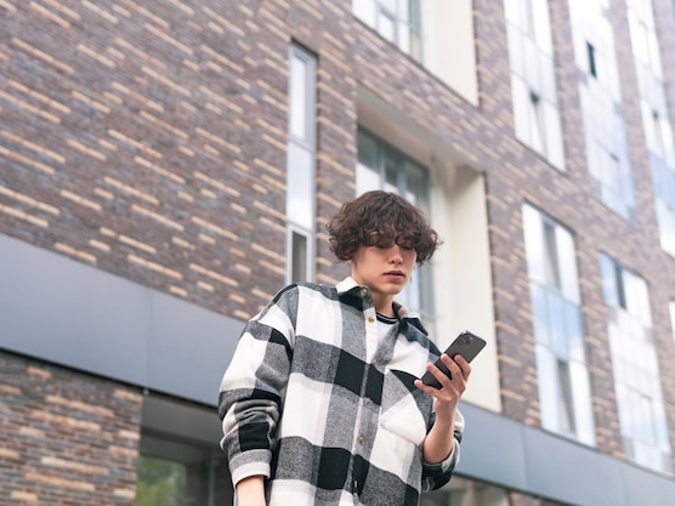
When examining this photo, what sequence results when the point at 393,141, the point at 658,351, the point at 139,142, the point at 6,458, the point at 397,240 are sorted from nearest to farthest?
the point at 397,240 < the point at 6,458 < the point at 139,142 < the point at 393,141 < the point at 658,351

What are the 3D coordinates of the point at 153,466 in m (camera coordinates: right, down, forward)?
(-1.95, 2.26, 10.85)

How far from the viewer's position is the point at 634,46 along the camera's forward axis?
24280mm

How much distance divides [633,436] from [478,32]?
25.1ft

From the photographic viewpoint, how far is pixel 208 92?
11.2 metres

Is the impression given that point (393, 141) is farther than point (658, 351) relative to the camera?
No

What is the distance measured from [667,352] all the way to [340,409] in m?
19.5

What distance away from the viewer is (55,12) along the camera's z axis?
980 centimetres

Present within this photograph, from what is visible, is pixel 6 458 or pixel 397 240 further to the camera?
pixel 6 458

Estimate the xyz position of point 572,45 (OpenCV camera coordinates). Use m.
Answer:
(4.68, -4.14, 20.55)

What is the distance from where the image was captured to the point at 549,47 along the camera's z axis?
64.7 ft

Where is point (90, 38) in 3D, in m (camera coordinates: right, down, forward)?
(-2.43, -2.11, 10.07)

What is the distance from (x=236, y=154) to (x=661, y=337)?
12.6m

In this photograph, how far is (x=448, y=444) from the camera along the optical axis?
277 centimetres

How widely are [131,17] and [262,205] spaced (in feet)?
8.00

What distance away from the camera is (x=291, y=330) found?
277cm

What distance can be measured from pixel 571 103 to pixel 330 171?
8.44m

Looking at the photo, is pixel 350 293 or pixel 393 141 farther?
pixel 393 141

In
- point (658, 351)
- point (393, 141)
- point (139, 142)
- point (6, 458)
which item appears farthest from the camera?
point (658, 351)

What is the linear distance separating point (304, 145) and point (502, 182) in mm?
5009

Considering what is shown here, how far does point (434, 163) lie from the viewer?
1663 cm

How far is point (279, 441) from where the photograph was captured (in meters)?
2.62

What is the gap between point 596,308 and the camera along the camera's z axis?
18.2 metres
